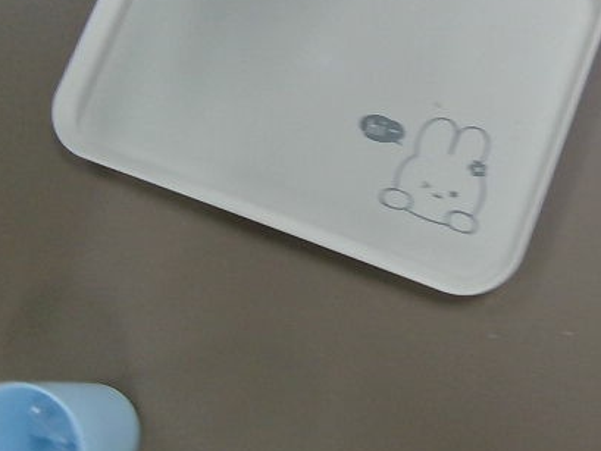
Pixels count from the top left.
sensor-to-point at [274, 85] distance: 42 centimetres
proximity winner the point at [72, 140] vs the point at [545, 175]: the point at [545, 175]
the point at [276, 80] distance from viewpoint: 42 centimetres
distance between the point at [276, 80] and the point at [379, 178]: 9 centimetres
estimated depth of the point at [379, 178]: 40 centimetres
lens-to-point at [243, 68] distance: 43 centimetres
